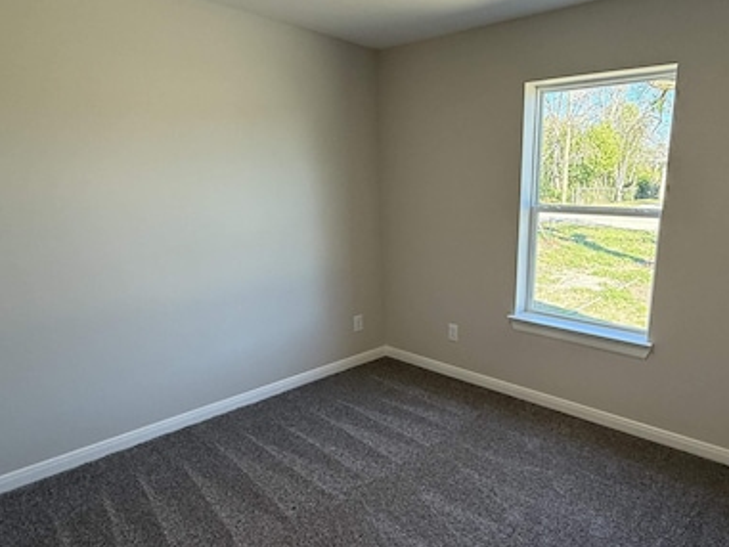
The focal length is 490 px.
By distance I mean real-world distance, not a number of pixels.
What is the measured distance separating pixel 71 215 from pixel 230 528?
5.24 feet

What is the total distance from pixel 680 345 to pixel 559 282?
80 centimetres

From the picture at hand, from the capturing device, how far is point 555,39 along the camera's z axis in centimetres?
257

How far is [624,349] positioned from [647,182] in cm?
89

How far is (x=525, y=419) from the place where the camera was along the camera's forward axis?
272cm

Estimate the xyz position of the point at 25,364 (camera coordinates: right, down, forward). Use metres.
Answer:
(-1.48, 0.43, 2.53)

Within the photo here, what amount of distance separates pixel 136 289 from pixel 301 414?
3.65 ft

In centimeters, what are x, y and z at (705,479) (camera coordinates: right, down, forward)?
(161, 98, 200)

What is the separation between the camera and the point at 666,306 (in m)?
2.26

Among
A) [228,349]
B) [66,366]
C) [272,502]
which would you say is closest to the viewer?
[272,502]

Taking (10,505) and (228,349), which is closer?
(10,505)

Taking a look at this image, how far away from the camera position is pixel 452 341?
342cm

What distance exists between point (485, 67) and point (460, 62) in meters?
0.20

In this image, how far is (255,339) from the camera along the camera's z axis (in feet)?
10.7

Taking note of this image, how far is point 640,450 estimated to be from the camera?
229 centimetres

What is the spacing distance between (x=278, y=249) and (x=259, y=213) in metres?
0.26

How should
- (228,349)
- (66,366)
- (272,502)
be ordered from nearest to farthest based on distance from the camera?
(272,502), (66,366), (228,349)

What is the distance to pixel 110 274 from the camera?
2.70m

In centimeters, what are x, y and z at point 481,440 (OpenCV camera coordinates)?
(65, 92, 254)

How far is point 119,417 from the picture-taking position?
9.15 ft

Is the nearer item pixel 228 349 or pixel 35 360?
pixel 35 360

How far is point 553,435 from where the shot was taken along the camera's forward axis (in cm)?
252

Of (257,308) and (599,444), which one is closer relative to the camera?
(599,444)
